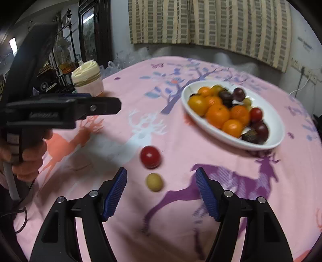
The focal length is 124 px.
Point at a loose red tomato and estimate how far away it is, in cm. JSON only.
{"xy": [150, 157], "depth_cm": 16.3}
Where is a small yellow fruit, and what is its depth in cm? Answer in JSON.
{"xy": [154, 182], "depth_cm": 14.1}
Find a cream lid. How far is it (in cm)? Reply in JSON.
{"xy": [85, 70], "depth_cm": 22.4}
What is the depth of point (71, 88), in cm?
212.0
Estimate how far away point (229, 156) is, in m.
0.17
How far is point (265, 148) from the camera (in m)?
0.14
